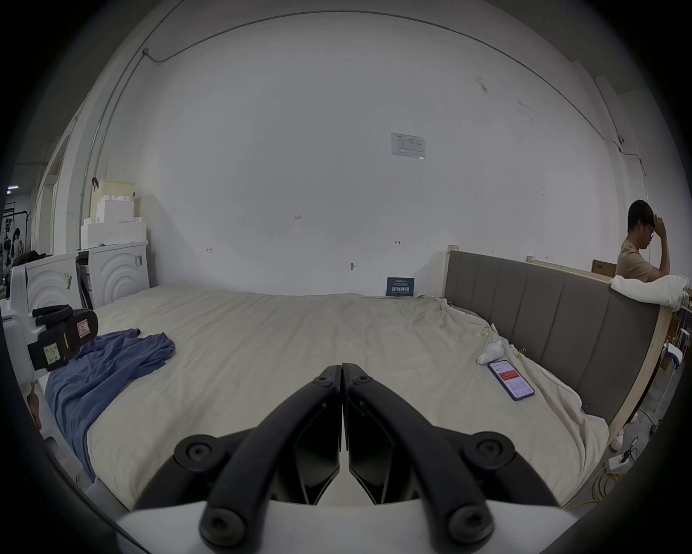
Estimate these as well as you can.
### I need to know if the spot at (245, 220) is closer than 0.7 m to the camera.
No.

### I need to know if the spot at (485, 220) is closer than 0.7 m to the camera.
No.

### I need to know if the spot at (233, 199) is closer than 2 m to the camera.
Yes.

